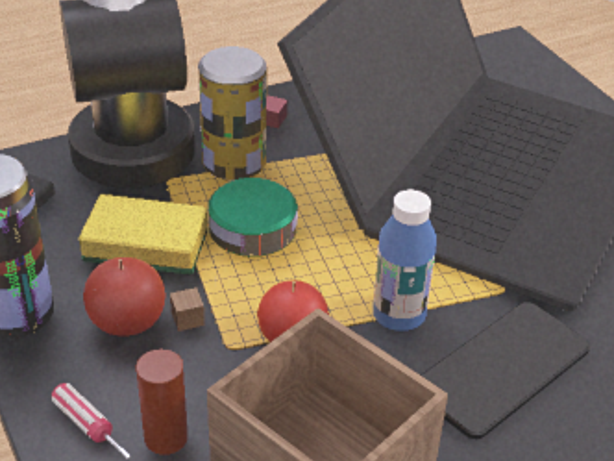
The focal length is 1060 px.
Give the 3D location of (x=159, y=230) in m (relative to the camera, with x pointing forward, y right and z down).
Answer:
(0.984, -0.135, 0.000)

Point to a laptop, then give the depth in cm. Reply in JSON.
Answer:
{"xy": [461, 132], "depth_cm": 115.1}

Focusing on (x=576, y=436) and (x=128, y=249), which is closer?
(x=576, y=436)

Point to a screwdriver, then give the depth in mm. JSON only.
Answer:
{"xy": [84, 415], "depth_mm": 830}

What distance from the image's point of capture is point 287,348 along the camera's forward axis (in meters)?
0.81

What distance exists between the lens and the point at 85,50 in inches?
38.86

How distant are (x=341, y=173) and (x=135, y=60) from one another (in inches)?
8.57

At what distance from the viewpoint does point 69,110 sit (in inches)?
105.47

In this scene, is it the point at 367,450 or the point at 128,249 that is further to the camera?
the point at 128,249

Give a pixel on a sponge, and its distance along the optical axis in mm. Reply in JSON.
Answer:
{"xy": [145, 232], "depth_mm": 981}

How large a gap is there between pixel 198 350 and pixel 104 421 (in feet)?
0.38

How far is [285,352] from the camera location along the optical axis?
81.6cm

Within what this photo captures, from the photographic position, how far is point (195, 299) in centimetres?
92.6

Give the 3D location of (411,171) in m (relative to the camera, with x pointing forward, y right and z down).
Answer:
(1.094, 0.108, -0.061)

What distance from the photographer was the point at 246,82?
1.02 metres

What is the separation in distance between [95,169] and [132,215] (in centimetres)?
9.5

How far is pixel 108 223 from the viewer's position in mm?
990

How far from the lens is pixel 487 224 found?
102.9 cm

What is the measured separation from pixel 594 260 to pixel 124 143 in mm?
473

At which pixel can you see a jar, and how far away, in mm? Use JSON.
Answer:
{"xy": [0, 245], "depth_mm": 845}
